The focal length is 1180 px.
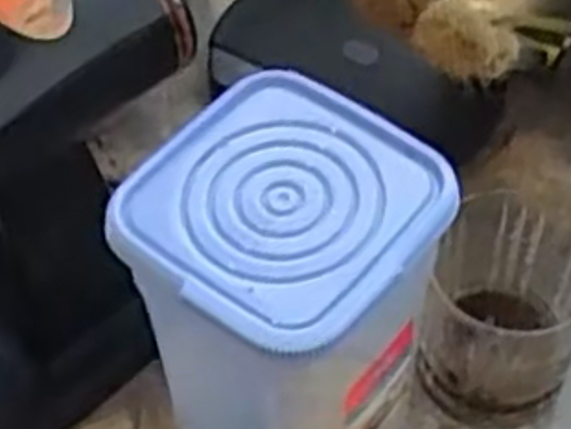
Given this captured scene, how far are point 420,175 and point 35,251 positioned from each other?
288 mm

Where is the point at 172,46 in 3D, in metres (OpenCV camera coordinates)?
(-0.049, -0.073, 0.514)

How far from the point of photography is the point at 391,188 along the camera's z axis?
1.438ft

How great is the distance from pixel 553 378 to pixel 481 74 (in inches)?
5.92

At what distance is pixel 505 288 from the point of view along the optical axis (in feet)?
1.999

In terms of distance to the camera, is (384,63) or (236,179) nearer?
(236,179)

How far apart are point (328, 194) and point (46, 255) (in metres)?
0.265

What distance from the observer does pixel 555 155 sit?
69.2 centimetres

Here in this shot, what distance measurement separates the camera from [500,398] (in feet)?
1.878

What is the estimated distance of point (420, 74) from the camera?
70.9 cm

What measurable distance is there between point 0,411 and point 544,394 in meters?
0.266

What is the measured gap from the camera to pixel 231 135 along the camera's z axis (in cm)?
45.5

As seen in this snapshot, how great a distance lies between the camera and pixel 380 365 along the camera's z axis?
0.471 meters

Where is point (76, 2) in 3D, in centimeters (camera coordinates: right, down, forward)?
(-8.6, -8.8, 48.8)

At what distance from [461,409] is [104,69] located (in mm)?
246

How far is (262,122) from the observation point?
457 millimetres

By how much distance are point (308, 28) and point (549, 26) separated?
18.0cm

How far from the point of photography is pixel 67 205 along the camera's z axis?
2.156 feet

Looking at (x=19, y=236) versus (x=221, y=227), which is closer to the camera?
(x=221, y=227)

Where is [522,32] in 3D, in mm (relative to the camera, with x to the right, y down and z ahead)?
(117, -90, 579)

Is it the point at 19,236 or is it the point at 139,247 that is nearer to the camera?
the point at 139,247
